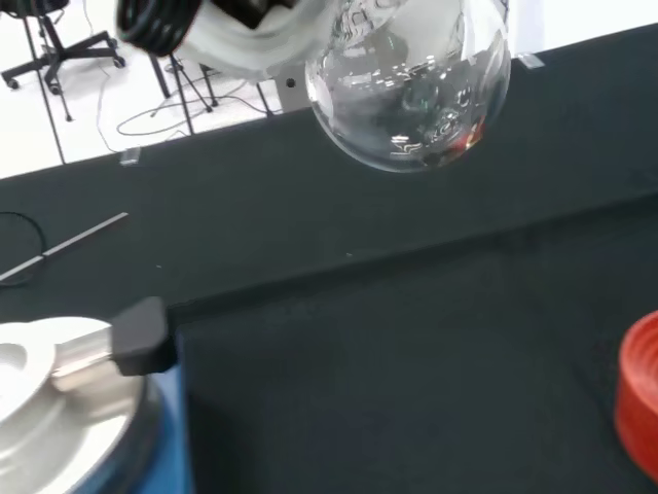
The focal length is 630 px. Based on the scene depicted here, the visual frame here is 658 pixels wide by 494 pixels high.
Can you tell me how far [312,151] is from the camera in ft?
2.304

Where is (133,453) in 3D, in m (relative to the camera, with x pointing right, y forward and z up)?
(-0.097, 0.311, -0.101)

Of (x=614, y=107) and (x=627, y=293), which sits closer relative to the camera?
(x=627, y=293)

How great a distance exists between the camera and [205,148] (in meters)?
0.756

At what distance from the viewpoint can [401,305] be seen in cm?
47.7

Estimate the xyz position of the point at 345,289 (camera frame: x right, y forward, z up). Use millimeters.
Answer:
(11, 503, -34)

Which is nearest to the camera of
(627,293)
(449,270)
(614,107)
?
(627,293)

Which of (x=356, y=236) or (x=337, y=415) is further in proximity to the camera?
(x=356, y=236)

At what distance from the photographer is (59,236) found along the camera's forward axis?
65.1cm

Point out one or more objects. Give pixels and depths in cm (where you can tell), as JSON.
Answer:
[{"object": "red ribbed ring", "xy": [640, 397]}, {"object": "thin rod", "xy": [65, 245], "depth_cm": 63.4}, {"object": "clear round-bottom flask", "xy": [410, 89]}, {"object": "black-clothed bench", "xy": [392, 340], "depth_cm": 45.0}, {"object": "heater", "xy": [73, 432], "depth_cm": 30.7}]

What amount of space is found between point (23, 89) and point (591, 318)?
11.566 ft

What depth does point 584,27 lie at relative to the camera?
148.8 cm

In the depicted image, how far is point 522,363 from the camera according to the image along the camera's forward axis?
16.24 inches

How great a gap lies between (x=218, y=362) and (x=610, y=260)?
11.89 inches

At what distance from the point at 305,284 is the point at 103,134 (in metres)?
2.454

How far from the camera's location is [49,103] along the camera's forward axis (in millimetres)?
3110

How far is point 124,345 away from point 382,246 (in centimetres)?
27.5

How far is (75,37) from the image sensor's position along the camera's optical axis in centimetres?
354.8
